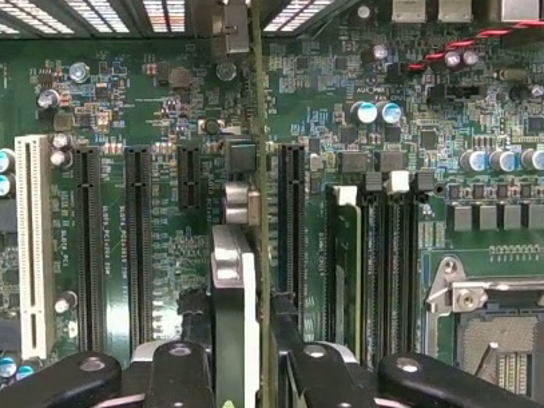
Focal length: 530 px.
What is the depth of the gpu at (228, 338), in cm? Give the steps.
Physical size ≈ 1.1 cm
Endpoints: (213, 338), (258, 338)
Apparent size = 258 - 213 = 45 px
Depth = focal length * physical size / apparent size = 530 * 1.1 / 45 = 13.0 cm
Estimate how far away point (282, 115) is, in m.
0.21
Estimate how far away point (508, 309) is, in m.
0.22
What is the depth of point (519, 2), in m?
0.19
